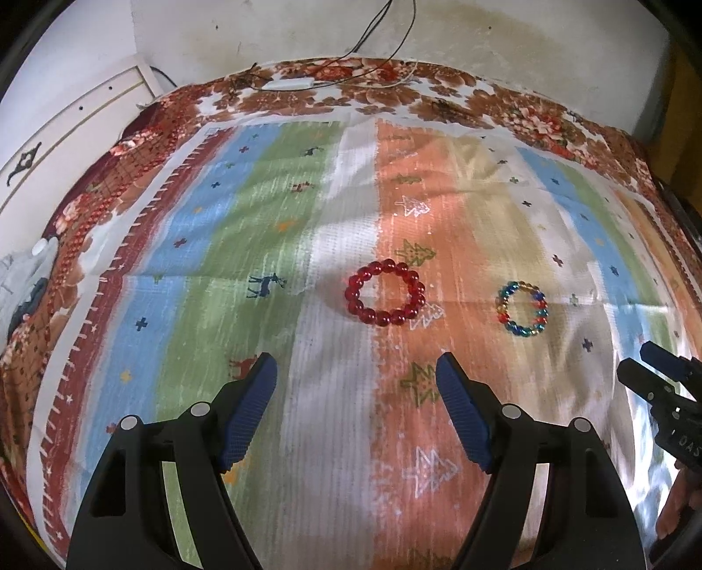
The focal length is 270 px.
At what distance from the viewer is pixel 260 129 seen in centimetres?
44.5

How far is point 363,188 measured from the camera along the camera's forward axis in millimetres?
328

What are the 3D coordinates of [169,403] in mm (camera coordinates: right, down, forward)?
(-154, 94, 170)

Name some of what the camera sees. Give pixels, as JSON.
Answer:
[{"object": "multicoloured bracelet", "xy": [522, 309]}, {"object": "red round-bead bracelet", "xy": [385, 293]}]

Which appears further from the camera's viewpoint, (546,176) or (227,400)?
(546,176)

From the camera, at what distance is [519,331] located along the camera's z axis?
0.22 m

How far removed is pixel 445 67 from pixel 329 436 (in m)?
0.94

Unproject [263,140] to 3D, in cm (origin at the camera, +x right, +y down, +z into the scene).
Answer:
(-16.6, -27.1, 41.5)

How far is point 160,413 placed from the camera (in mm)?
163

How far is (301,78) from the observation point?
586 millimetres

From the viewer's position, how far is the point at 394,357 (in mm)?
207

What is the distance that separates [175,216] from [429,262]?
0.33 metres

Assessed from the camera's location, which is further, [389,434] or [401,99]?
[401,99]

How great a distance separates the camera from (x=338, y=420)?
175mm

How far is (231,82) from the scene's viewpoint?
1.920 feet

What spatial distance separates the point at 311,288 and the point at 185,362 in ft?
0.43

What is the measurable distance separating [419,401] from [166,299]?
255 millimetres

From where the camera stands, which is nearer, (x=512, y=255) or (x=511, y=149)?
(x=512, y=255)
